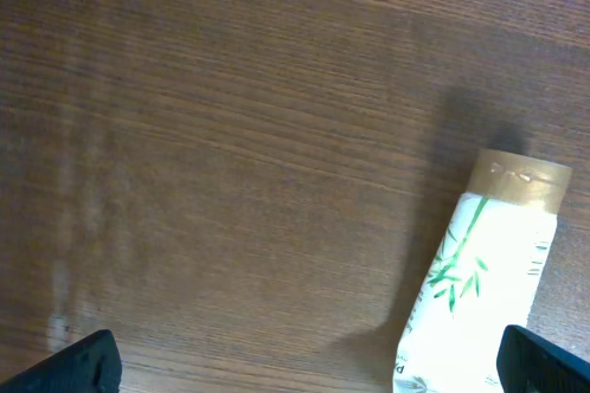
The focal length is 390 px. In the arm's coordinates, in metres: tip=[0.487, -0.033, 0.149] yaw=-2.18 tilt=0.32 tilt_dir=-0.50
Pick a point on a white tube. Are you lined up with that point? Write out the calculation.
White tube: at (485, 271)
Where the gripper would land: (318, 231)
Error right in the picture ≈ 0.091 m
Error up in the picture ≈ -0.012 m
Picture right, in the arm's axes = (cos(yaw), sin(yaw)) = (cos(-2.18), sin(-2.18)) = (-0.572, -0.820)
Picture up, in the arm's axes = (-sin(yaw), cos(yaw)) = (0.820, -0.572)
Move = error right × picture right + error up × picture up = 0.091 × (-0.572, -0.820) + (-0.012) × (0.820, -0.572) = (-0.062, -0.068) m
New position = tip + move = (0.487, -0.033) + (-0.062, -0.068) = (0.425, -0.101) m
Distance to move = √((-0.062)² + (-0.068)²) = 0.092 m
Lined up (within 0.02 m)? 0.092 ≥ 0.02, so no
